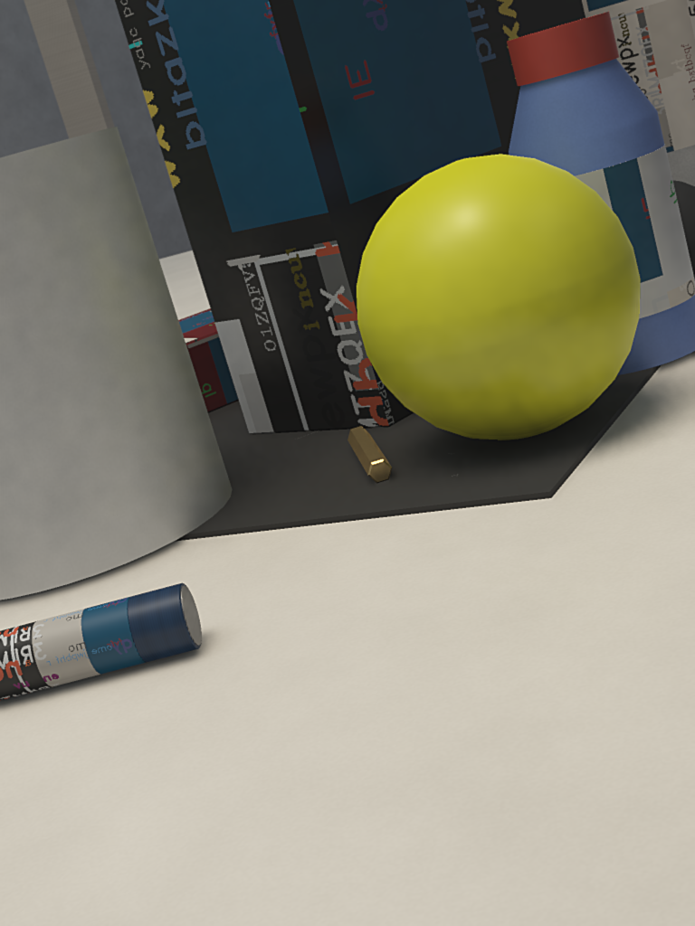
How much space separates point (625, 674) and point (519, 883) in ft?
0.187

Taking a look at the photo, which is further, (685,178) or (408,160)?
(685,178)

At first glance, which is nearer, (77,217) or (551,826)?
(551,826)

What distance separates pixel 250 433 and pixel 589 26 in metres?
0.171

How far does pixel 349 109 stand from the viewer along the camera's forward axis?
0.416m

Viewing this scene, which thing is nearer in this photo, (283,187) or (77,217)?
(77,217)

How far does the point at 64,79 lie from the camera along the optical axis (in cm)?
237.6

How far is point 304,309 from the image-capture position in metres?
0.430

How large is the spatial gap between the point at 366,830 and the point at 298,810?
1.5 centimetres

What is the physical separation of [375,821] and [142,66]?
0.298 m

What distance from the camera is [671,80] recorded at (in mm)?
555

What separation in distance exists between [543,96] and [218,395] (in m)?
0.184

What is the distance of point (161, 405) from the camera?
1.218 feet

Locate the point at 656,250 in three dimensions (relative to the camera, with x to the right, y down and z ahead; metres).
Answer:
(0.088, -0.061, 0.400)

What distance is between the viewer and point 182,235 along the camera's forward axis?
4395 mm

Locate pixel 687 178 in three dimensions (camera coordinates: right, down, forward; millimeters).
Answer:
(137, -115, 565)

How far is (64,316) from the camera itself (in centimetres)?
35.1

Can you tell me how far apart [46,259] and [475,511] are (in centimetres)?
12.3

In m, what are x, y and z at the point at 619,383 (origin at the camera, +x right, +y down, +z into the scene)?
(0.078, -0.023, 0.399)

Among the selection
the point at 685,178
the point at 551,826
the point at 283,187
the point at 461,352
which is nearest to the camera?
the point at 551,826

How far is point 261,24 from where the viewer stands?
0.398 metres

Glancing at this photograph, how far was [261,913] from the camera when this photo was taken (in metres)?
0.191

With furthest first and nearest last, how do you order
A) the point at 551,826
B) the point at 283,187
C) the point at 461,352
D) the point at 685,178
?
1. the point at 685,178
2. the point at 283,187
3. the point at 461,352
4. the point at 551,826
